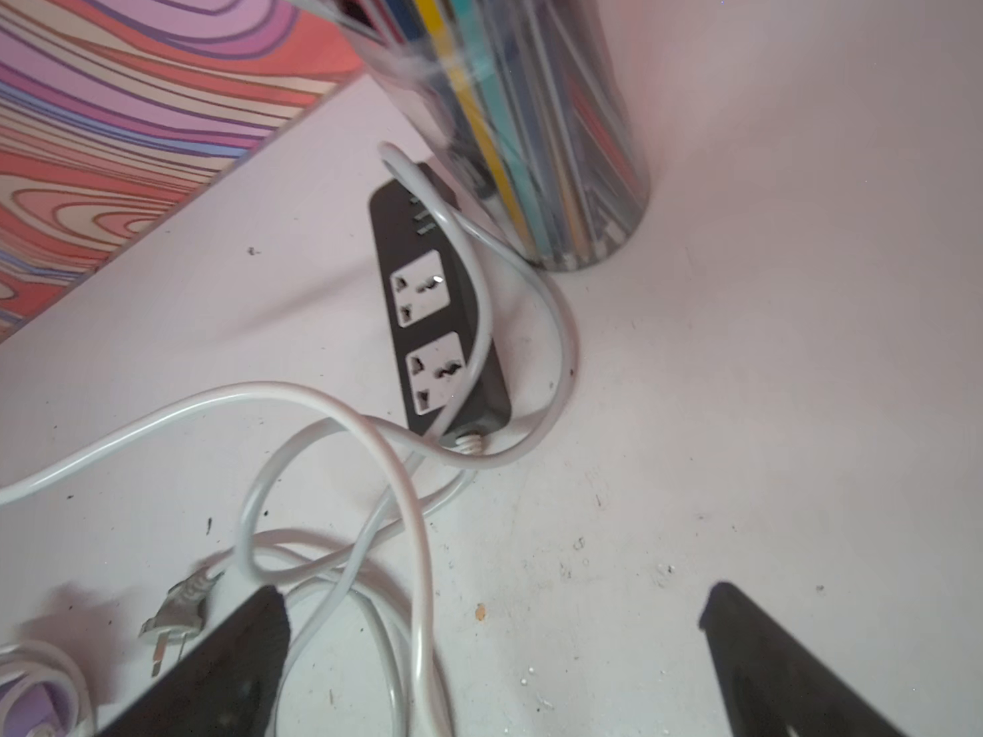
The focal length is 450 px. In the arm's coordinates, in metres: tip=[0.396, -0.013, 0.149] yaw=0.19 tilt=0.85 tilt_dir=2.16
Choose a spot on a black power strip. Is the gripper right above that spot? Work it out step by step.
Black power strip: pixel (436, 301)
Going straight down, the gripper lands at: (612, 553)
Gap right in the image ≈ -0.084 m
Gap up in the image ≈ 0.123 m
Image right, in the arm's axes = (cos(yaw), sin(yaw)) = (cos(0.19), sin(0.19)) = (0.982, 0.189)
Image up, in the arm's axes = (-sin(yaw), cos(yaw)) = (-0.189, 0.982)
Move = gap right · image right + gap up · image up = -0.084 · (0.982, 0.189) + 0.123 · (-0.189, 0.982) = (-0.106, 0.105) m
Goal = tip + move = (0.396, -0.013) + (-0.106, 0.105) = (0.290, 0.092) m
Length of the move = √((-0.106)² + 0.105²) = 0.149 m
Lined up (within 0.02 m)? 0.149 ≥ 0.02, so no
